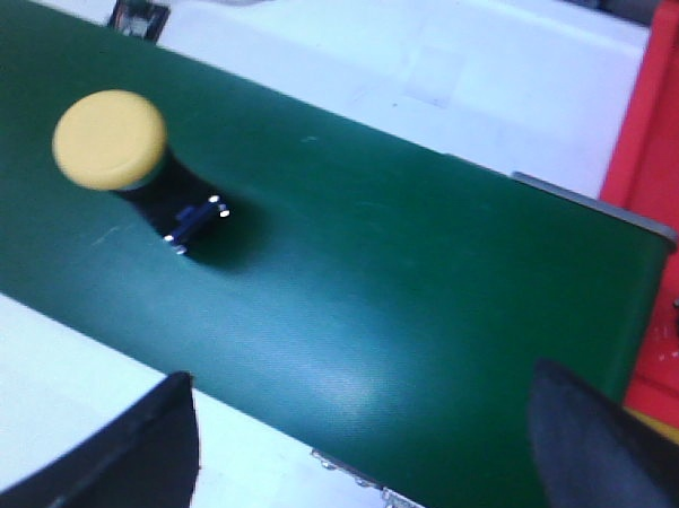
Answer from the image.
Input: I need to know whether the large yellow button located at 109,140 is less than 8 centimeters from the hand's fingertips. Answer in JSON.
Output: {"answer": false}
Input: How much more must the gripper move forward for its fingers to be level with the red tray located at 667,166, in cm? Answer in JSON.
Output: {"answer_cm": 23.6}
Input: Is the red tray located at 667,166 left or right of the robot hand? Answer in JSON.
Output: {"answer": "right"}
